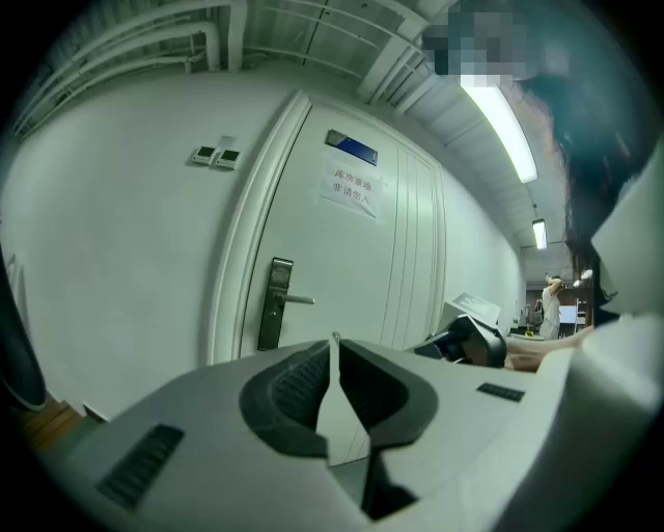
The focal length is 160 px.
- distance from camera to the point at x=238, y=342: 18.2 inches
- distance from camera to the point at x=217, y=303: 16.9 inches
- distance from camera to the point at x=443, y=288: 31.7 inches
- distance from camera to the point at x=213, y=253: 17.7 inches
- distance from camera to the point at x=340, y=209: 25.0 inches
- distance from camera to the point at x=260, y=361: 2.9 inches
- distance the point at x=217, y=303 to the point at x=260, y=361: 19.3 inches
